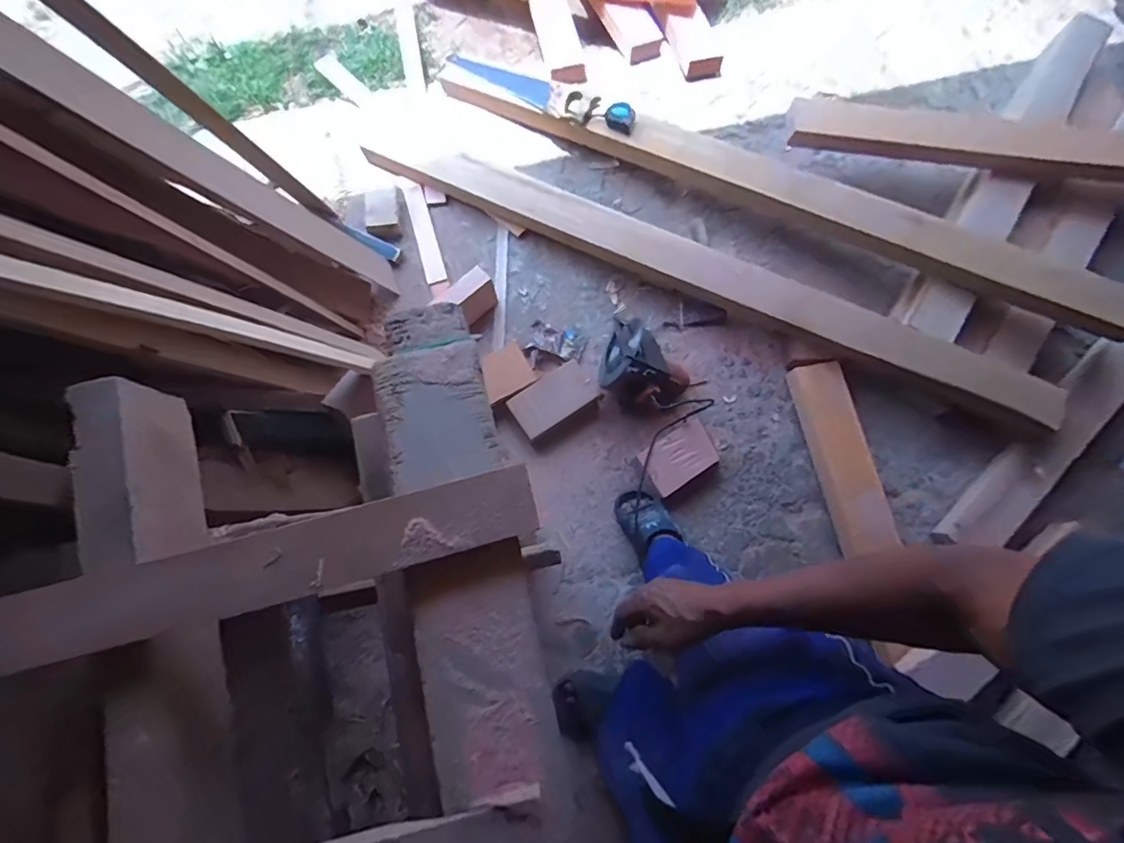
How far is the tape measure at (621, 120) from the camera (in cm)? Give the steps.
Edge pixels: (625, 102), (625, 135)
Physical span ≈ 9.4 cm
Apparent span = 135 - 102 = 33 px
Focal length ≈ 510 px
Distance = focal length * physical span / apparent span = 510 * 9.4 / 33 = 145.3 cm
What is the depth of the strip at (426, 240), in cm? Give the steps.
Edge pixels: (409, 182), (439, 285)
Physical span ≈ 31.0 cm
Apparent span = sqrt((439 - 409)^2 + (285 - 182)^2) = 107 px
Distance = focal length * physical span / apparent span = 510 * 31.0 / 107 = 147.8 cm
